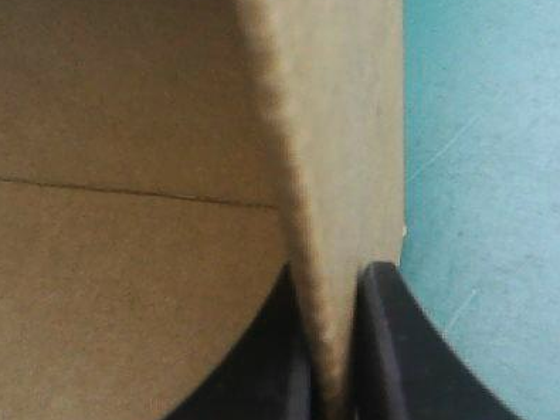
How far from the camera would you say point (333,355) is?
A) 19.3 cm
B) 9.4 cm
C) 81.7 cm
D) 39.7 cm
B
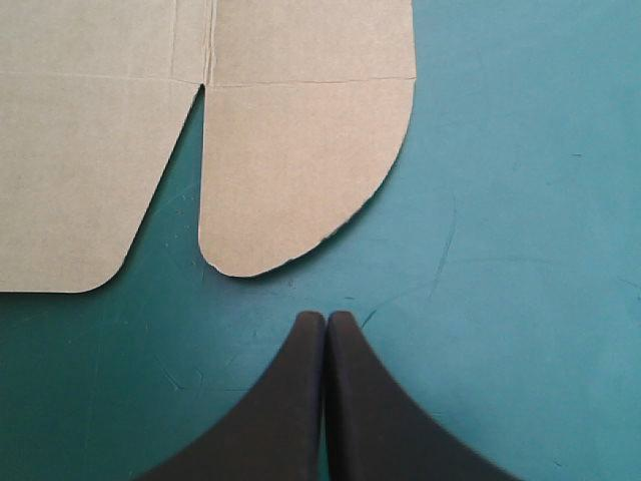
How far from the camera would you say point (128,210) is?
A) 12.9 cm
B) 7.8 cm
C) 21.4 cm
C
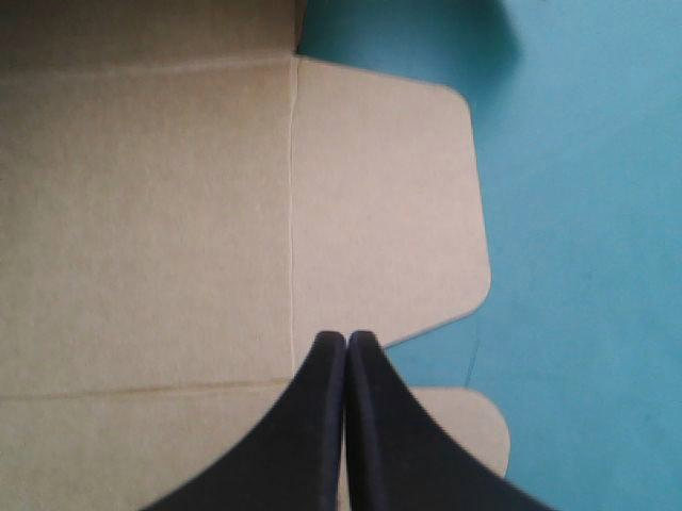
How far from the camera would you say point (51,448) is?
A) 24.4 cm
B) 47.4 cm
A
